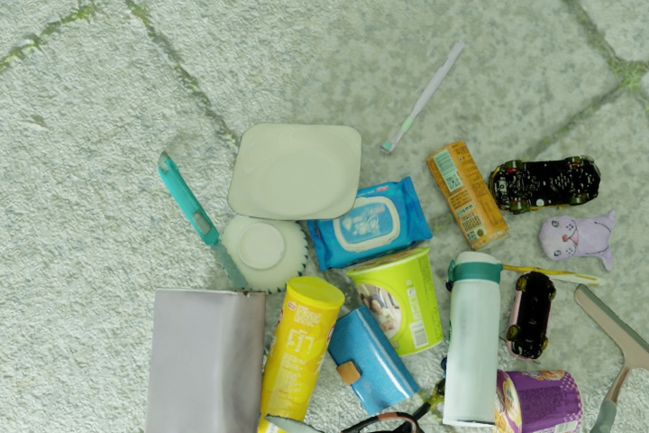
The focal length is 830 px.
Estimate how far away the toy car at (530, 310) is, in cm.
110.6
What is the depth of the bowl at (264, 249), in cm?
106.4
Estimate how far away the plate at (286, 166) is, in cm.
106.2
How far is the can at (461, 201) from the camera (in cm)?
110.2
